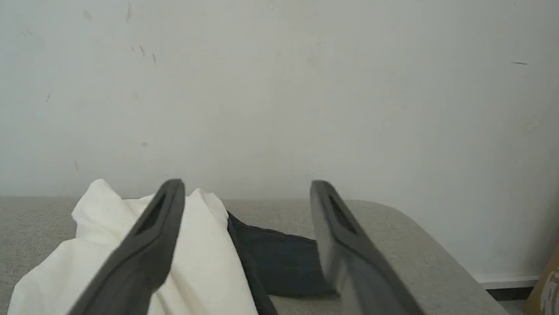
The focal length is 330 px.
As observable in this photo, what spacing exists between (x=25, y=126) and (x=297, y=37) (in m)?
0.475

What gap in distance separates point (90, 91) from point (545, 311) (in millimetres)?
1052

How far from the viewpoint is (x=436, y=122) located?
2.027 ft

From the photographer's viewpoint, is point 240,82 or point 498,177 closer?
point 240,82

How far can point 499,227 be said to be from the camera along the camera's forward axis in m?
0.766

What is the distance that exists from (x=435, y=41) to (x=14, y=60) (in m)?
0.670

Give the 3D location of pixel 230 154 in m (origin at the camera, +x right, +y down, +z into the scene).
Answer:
(-0.089, -0.005, 0.580)

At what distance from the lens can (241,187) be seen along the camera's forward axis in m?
0.613

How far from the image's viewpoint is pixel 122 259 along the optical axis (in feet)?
0.246

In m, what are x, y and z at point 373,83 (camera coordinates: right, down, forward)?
(0.155, -0.124, 0.564)

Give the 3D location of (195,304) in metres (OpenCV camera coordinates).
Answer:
(-0.067, 0.117, 0.260)

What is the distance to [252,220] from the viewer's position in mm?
437

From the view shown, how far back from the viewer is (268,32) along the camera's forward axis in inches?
19.66

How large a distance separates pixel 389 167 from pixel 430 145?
83 millimetres

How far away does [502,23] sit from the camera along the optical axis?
21.89 inches

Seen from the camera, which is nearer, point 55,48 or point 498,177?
point 55,48

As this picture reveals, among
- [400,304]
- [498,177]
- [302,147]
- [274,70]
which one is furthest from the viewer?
[498,177]

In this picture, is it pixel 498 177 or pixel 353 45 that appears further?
pixel 498 177

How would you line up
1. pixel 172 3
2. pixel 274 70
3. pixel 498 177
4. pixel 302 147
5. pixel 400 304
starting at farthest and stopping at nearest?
pixel 498 177 > pixel 302 147 > pixel 274 70 > pixel 172 3 > pixel 400 304

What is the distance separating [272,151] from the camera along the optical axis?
589 millimetres

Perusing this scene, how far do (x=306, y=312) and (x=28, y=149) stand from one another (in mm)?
531

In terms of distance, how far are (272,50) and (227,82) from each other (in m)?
0.087

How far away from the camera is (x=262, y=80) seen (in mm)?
530
